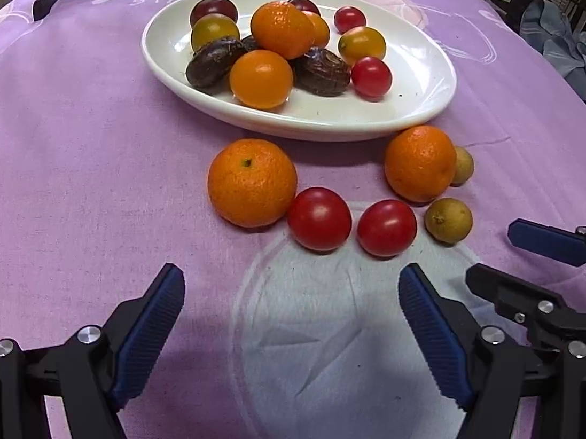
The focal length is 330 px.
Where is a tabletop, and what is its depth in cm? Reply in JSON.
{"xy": [29, 153], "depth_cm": 17.0}
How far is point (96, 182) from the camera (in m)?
0.167
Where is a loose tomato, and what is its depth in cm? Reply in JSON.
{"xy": [320, 218], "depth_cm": 14.8}
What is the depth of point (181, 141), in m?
0.194
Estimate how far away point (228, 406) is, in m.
0.110
